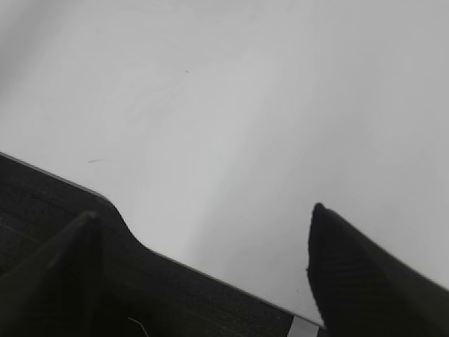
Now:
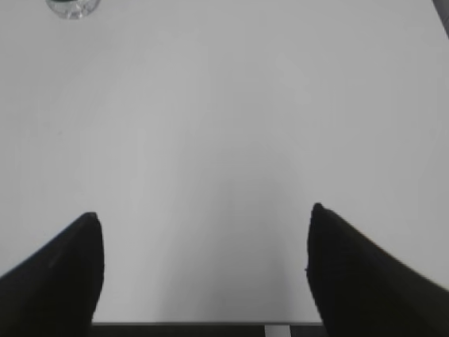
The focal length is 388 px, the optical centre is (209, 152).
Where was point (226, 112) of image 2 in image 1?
[364, 103]
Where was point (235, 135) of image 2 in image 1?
[365, 130]
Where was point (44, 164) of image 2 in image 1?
[166, 94]
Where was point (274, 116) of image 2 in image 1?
[418, 125]
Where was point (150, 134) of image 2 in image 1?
[276, 99]
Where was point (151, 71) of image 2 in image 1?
[299, 32]
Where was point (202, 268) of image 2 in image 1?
[285, 254]
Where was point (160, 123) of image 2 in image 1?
[290, 91]
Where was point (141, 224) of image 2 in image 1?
[239, 186]
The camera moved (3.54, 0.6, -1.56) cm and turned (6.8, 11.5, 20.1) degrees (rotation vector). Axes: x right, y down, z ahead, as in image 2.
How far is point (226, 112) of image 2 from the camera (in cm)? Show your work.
Match in image 1: (364, 103)
Lens distortion: small
With the camera's turn undone = (364, 103) rotated by (-6.8, -11.5, -20.1) degrees = (263, 116)
Shift in x = 263 − 226 = 37 px
Pixels from centre = 263 − 209 = 54 px
Depth = (focal length × move right − pixels from centre × move ahead) ÷ shift = (388 × 3.54 − 54 × (-1.56)) ÷ 37 = (1373.52 − (-84.24)) ÷ 37 = 1457.76 ÷ 37 = 39.4 cm
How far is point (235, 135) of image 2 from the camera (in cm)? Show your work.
Match in image 1: (365, 130)
Lens distortion: small
With the camera's turn undone = (365, 130) rotated by (-6.8, -11.5, -20.1) degrees = (273, 139)
Shift in x = 273 − 235 = 38 px
Pixels from centre = 273 − 209 = 64 px
Depth = (focal length × move right − pixels from centre × move ahead) ÷ shift = (388 × 3.54 − 64 × (-1.56)) ÷ 38 = (1373.52 − (-99.84)) ÷ 38 = 1473.36 ÷ 38 = 38.8 cm
